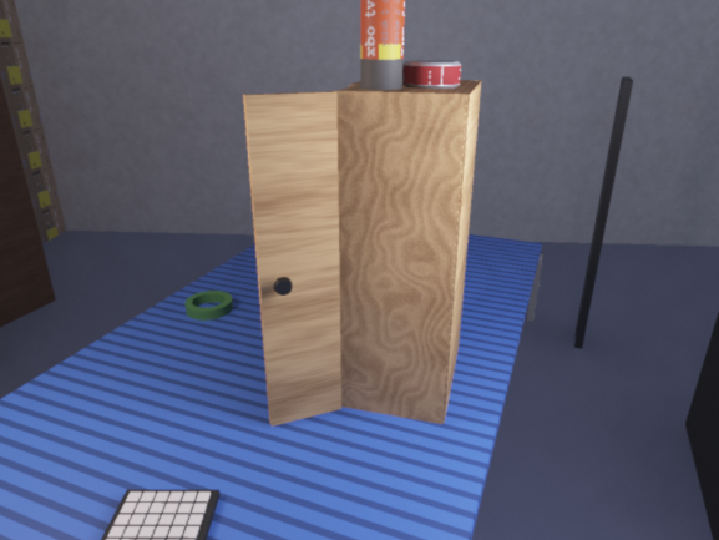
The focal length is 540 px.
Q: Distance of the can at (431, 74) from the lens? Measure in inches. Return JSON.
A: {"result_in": 29.8}
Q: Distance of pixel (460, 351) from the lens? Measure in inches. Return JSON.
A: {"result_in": 43.6}
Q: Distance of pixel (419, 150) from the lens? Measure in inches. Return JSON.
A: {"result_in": 28.8}
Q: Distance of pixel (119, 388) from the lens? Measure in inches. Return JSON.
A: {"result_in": 38.9}
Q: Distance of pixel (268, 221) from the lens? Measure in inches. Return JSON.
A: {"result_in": 29.7}
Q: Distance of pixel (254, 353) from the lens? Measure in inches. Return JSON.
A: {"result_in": 43.2}
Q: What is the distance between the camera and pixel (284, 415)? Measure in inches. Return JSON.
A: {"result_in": 35.0}
